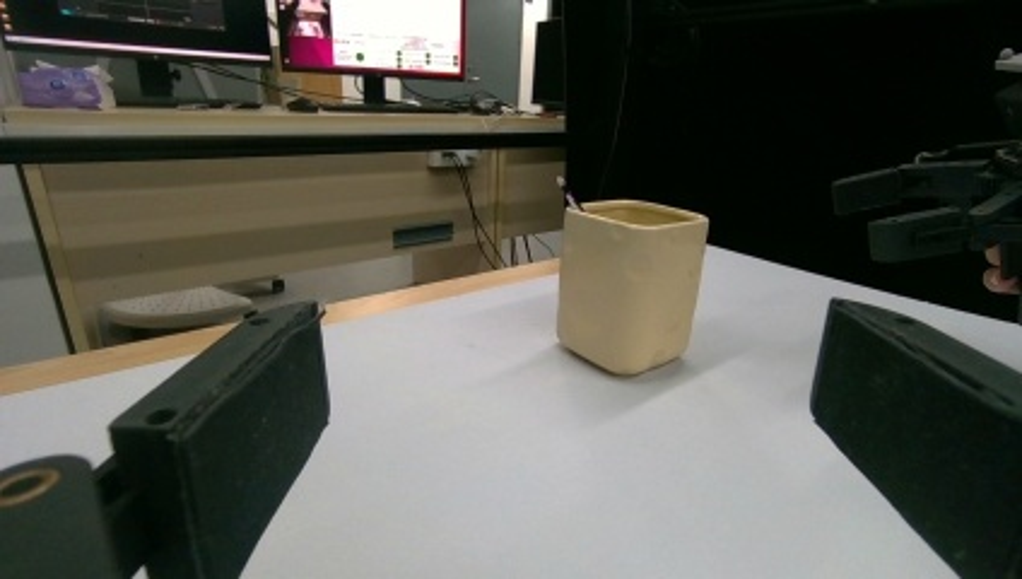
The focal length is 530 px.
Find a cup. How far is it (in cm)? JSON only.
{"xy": [632, 242], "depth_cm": 33.1}
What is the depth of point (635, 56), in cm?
127.2
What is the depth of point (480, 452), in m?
0.288
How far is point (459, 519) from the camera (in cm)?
24.1
